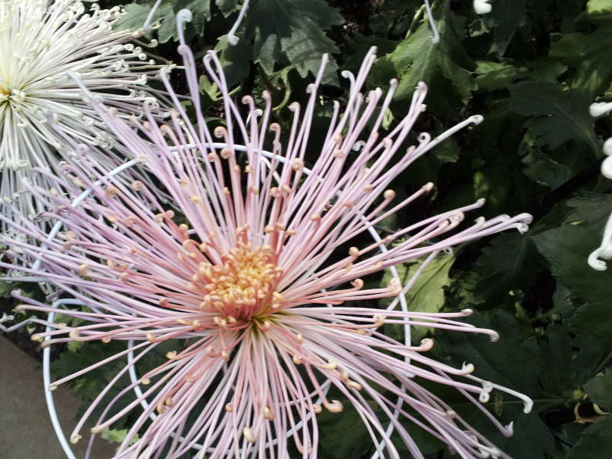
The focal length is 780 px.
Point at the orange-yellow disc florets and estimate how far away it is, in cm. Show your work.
Location: (241, 282)
Endpoints: (203, 297), (281, 267)
Apparent size = sqrt((281 - 203)^2 + (297 - 267)^2) = 84 px
Actual size ≈ 2.8 cm
Depth = focal length * actual size / apparent size = 780 * 2.8 / 84 = 26.0 cm
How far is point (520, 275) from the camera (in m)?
0.37
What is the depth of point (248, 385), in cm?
26.9
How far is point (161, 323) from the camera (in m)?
0.27
